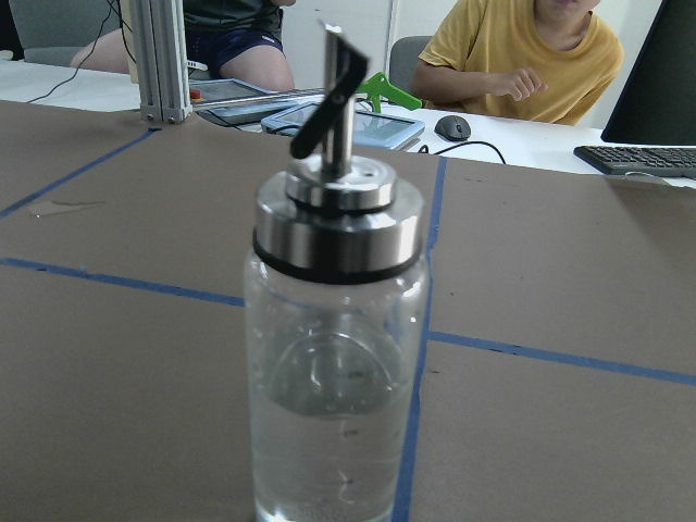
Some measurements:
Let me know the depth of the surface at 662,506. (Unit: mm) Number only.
255
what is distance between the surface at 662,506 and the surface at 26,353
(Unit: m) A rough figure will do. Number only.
0.37
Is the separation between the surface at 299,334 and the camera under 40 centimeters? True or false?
True.
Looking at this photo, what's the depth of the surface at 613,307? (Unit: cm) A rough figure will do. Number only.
41
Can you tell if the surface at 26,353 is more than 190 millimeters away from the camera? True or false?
True.
